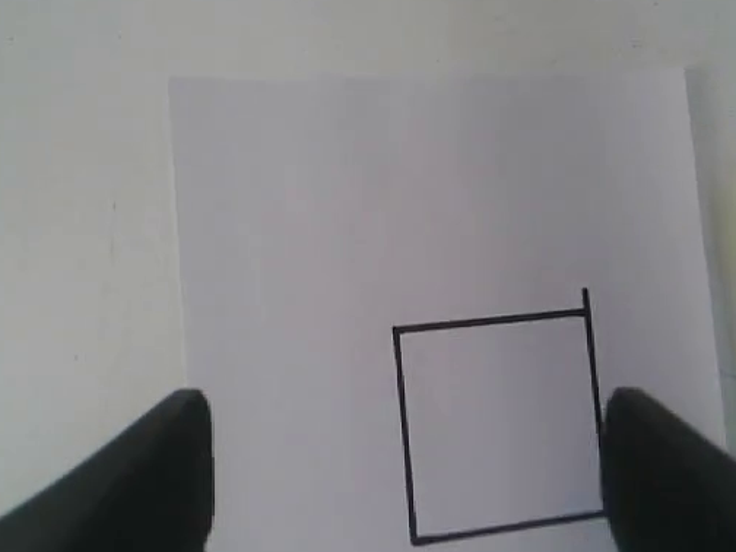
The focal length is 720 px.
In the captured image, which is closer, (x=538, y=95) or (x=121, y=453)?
(x=121, y=453)

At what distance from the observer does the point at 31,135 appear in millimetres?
271

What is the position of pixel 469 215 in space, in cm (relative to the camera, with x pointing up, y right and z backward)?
(2.5, 4.2, -29.7)

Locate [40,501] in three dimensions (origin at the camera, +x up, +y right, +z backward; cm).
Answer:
(-2.6, -3.7, -8.6)

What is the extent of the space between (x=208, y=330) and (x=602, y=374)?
16.2 centimetres

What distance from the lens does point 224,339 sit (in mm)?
277

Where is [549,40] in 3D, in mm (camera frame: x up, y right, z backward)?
(103, 79, -308)

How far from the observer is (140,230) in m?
0.275

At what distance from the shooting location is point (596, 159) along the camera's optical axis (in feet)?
1.010

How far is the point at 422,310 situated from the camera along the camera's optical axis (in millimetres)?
290

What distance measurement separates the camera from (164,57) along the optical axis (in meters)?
0.281

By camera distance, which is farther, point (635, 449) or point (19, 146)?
point (19, 146)

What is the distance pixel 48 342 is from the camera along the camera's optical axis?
0.877ft

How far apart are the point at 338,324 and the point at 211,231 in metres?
0.061

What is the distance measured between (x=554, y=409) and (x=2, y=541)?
0.249m

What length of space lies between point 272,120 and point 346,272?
6.8 cm

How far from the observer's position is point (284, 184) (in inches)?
11.28

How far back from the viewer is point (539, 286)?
29.9 cm

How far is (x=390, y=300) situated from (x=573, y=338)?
8.0cm

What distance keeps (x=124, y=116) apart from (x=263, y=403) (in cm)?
12.1
